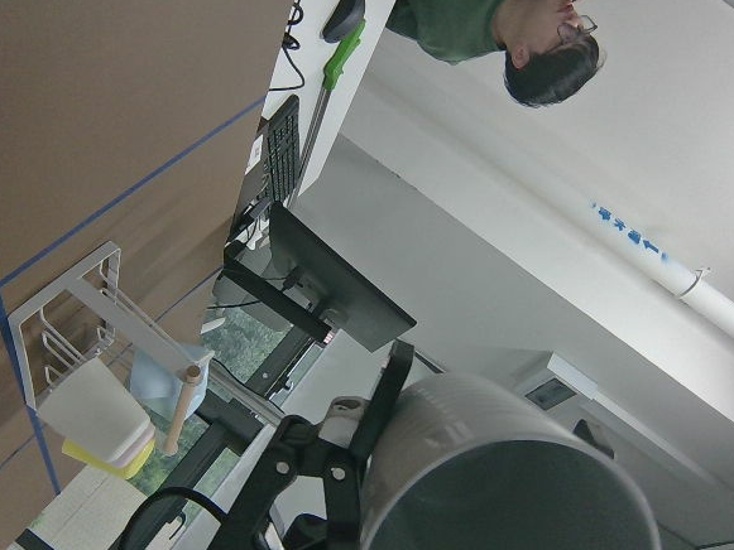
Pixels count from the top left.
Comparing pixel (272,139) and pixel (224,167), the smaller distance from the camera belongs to pixel (224,167).
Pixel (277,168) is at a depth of 4 ft.
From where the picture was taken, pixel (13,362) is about 2 ft away.
